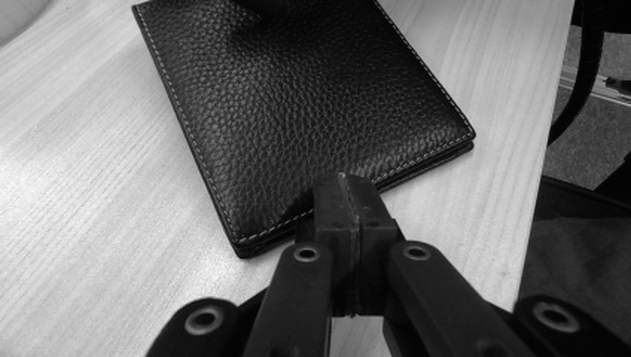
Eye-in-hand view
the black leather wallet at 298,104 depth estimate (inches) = 4.3
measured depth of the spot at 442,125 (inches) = 5.0
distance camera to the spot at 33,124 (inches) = 5.5
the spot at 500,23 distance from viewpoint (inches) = 6.9
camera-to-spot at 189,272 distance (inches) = 4.3
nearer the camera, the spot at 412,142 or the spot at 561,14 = spot at 412,142
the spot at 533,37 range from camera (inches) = 6.7
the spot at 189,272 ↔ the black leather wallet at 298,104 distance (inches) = 2.7
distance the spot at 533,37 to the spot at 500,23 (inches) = 0.7
